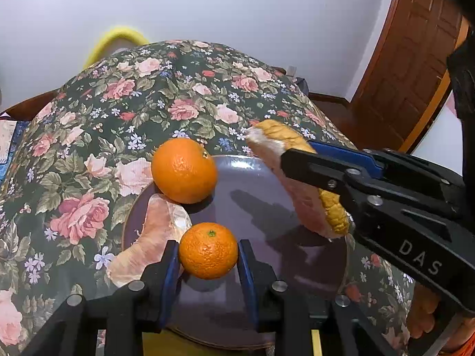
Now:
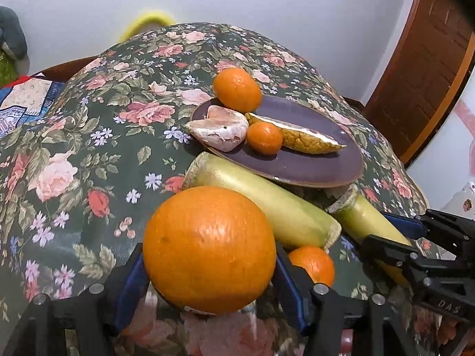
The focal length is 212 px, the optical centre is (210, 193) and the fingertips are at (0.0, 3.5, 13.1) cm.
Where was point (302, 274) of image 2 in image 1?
out of view
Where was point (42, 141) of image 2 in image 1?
out of view
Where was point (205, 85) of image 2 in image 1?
[153, 147]
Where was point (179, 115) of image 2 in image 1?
[113, 220]
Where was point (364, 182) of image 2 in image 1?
[348, 280]
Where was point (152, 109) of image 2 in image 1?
[86, 208]
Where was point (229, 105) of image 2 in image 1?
[172, 197]
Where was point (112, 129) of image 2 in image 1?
[44, 254]
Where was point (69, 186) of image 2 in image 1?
[20, 335]
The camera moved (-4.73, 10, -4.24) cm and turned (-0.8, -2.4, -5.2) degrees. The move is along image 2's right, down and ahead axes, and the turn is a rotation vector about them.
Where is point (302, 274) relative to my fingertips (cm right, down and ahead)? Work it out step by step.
In image 1: out of view, so can't triangulate
Depth ≈ 8.2 cm
Right of the camera ≈ 4.1 cm
Down from the camera ≈ 3.6 cm
Offset = (right, down, depth) - fingertips = (4.1, 3.6, 8.2) - (0.0, 3.5, 13.1) = (4.1, 0.1, -4.9) cm
Between the fingers? maybe
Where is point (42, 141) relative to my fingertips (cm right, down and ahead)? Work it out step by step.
In image 1: out of view, so can't triangulate
Depth ≈ 14.5 cm
Right of the camera ≈ -15.3 cm
Down from the camera ≈ -4.7 cm
Offset = (right, down, depth) - fingertips = (-15.3, -4.7, 14.5) - (0.0, 3.5, 13.1) = (-15.3, -8.2, 1.4) cm
Between the fingers? no
